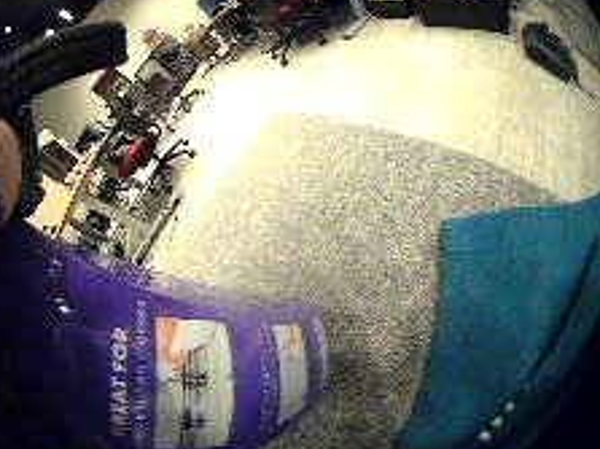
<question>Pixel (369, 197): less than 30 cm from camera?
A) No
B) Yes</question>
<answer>B</answer>
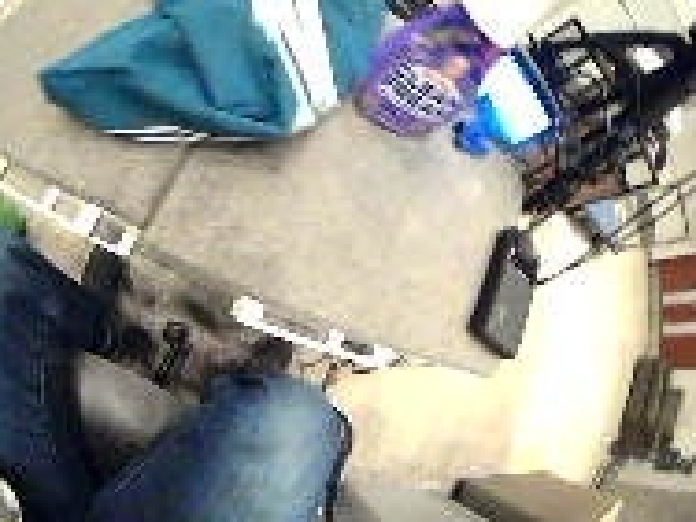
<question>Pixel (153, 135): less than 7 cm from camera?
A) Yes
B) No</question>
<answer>B</answer>
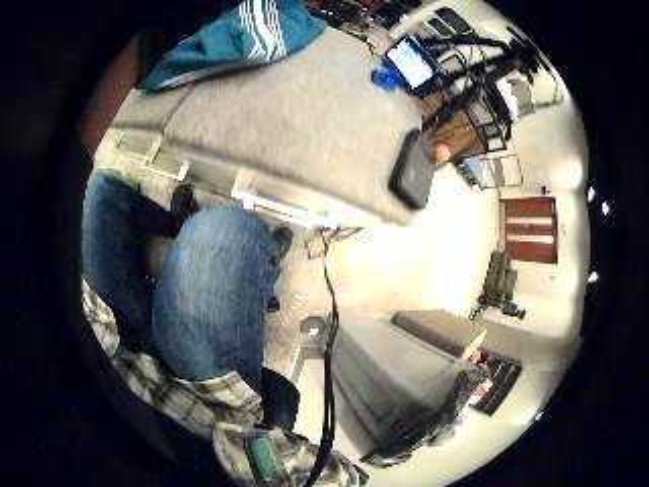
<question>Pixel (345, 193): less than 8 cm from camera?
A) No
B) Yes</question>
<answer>A</answer>
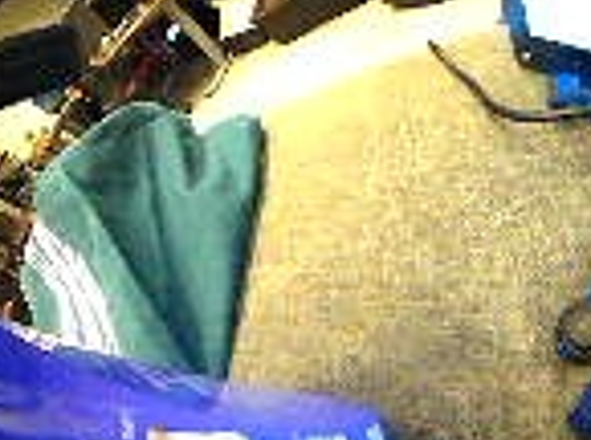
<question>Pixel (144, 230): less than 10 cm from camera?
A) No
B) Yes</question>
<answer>A</answer>
